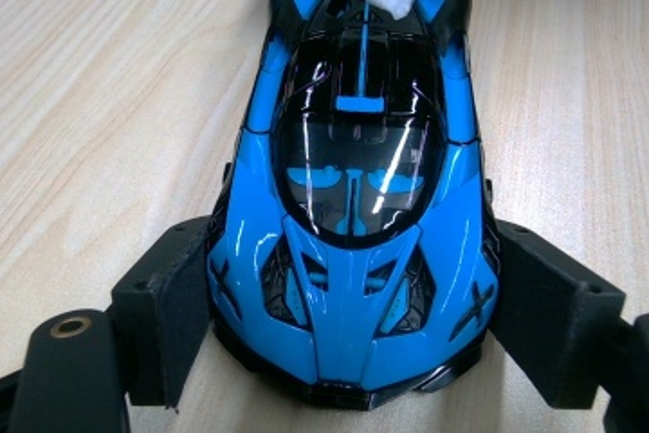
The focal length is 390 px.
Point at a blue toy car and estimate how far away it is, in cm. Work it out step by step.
Pixel: (354, 239)
Edges: (217, 204), (489, 204)
Apparent size = 489 − 217 = 272 px
Physical size ≈ 5.8 cm
Distance from the camera = focal length × physical size / apparent size = 390 × 5.8 / 272 = 8.3 cm
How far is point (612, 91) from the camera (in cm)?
13.6
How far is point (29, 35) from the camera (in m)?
0.166
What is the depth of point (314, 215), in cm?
8.1
